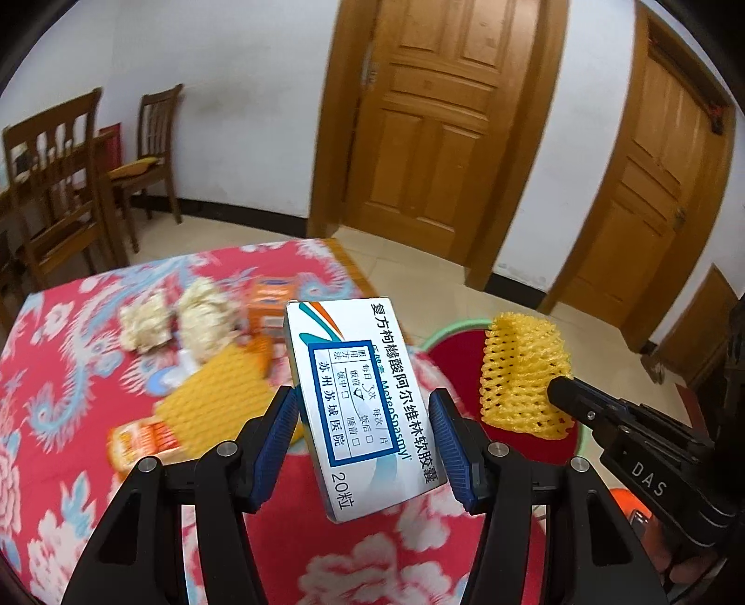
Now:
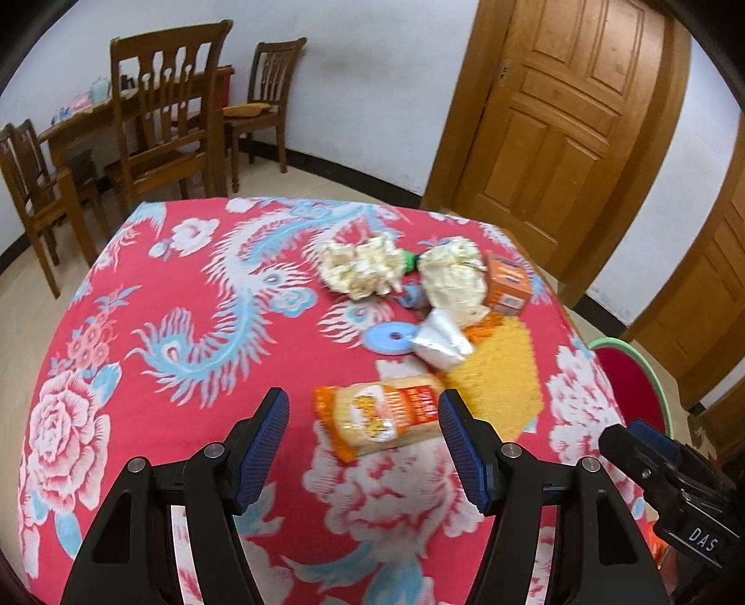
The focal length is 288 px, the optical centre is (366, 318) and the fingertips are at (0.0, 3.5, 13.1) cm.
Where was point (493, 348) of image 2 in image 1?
[206, 376]
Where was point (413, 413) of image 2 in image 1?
[157, 443]
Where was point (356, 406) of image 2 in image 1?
[120, 440]
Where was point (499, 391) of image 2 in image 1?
[201, 413]
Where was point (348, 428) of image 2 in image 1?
[115, 458]
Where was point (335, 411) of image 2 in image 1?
[112, 446]
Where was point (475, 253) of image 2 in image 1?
[209, 290]
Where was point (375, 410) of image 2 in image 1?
[130, 443]
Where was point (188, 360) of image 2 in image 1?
[50, 420]
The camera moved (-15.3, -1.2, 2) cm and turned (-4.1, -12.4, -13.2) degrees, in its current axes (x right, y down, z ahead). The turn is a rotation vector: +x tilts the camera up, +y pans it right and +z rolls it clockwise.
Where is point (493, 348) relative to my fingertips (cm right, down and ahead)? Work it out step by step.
Same point in image 1: (206, 376)
Lens distortion: too large to triangulate
Depth by eye: about 15.8 cm
Right of the camera: about 7.5 cm
Down from the camera: about 1.8 cm
From the fingertips = (right, down, depth) - fingertips = (7.5, 1.8, 15.8) - (0.0, 3.5, 13.1) = (7.5, -1.7, 2.7) cm
Between the fingers? no
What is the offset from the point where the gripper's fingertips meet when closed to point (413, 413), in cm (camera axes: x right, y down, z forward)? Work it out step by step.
Same point in image 1: (157, 443)
Lens distortion: too large to triangulate
Depth by eye: about 16.1 cm
Right of the camera: about 2.8 cm
Down from the camera: about 5.6 cm
From the fingertips = (right, down, depth) - fingertips = (2.8, 5.6, 16.1) - (0.0, 3.5, 13.1) = (2.8, 2.1, 3.0) cm
Between the fingers? no
